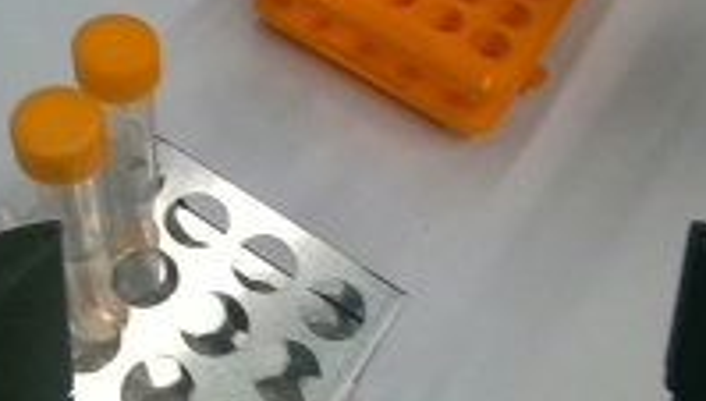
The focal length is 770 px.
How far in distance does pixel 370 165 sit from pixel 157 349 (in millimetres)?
158

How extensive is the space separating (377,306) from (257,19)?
0.195 metres

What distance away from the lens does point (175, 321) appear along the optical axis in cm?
20.3

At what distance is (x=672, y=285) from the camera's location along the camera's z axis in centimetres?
33.3

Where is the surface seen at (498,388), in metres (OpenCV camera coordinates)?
(0.054, 0.071, 0.293)

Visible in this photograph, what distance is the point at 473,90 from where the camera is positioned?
31.3 cm

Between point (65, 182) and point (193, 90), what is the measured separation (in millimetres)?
172

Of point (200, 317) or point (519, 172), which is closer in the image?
point (200, 317)

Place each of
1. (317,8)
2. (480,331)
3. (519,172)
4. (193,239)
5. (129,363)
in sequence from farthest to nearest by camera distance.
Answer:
(519,172) → (317,8) → (480,331) → (193,239) → (129,363)

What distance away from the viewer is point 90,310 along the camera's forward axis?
20.0 cm

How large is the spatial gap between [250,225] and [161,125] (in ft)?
0.392

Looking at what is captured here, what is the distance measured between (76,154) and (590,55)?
29.8cm

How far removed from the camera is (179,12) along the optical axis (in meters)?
0.360

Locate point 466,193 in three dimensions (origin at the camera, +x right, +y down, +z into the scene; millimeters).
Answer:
(48, -3, 337)

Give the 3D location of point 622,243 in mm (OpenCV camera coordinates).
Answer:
(115, 19, 340)

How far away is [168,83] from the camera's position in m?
0.337

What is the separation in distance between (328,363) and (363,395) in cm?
8.0

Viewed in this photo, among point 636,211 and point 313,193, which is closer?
point 313,193

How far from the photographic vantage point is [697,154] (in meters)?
0.376

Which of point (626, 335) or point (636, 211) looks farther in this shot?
point (636, 211)

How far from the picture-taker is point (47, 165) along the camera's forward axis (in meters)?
0.165

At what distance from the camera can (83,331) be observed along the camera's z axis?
197 millimetres

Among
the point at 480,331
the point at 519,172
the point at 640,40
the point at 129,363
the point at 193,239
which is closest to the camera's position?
the point at 129,363
